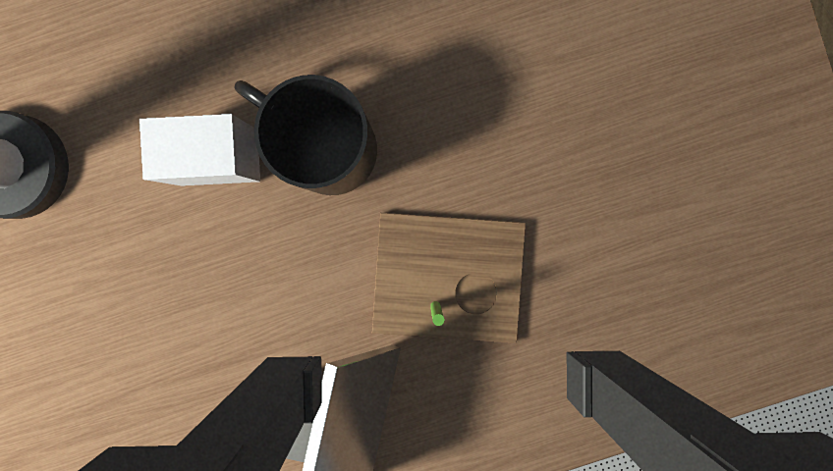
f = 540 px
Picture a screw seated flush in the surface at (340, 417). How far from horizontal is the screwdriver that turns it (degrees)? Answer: 23 degrees
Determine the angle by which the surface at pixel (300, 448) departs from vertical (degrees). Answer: 90 degrees
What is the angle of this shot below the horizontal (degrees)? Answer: 89 degrees
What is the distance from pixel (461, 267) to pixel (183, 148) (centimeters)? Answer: 23.6 centimetres
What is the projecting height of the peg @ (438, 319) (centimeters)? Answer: 6.6 centimetres
